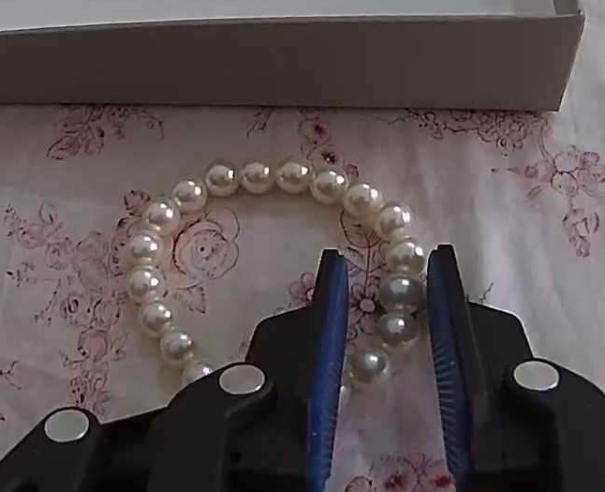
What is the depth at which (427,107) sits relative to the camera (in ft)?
0.48

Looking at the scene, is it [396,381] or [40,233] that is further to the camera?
[40,233]

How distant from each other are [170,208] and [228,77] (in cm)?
3.7

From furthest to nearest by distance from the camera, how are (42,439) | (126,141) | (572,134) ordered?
(126,141) → (572,134) → (42,439)

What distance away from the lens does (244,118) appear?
0.16 m

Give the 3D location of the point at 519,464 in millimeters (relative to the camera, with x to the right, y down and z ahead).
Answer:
(27, 30, 69)

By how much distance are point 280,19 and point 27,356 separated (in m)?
0.10

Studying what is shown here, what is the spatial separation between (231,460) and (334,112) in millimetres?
107

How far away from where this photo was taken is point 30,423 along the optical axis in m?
0.13

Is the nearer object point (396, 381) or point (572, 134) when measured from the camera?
point (396, 381)

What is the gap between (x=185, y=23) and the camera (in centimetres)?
13.1

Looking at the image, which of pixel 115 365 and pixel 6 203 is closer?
pixel 115 365

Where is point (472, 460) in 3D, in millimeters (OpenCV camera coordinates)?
(21, 29, 71)

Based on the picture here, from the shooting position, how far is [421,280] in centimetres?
12.8

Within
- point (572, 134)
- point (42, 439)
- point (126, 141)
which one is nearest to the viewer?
point (42, 439)

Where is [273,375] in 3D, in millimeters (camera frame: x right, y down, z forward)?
(-5, 20, 90)

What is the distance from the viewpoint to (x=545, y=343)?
0.12 m

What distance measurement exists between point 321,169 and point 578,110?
0.07 meters

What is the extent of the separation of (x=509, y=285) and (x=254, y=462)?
0.08 meters

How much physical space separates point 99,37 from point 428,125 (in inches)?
3.59

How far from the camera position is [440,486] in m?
0.11

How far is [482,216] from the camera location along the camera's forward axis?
0.14 meters

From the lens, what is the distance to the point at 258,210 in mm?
145
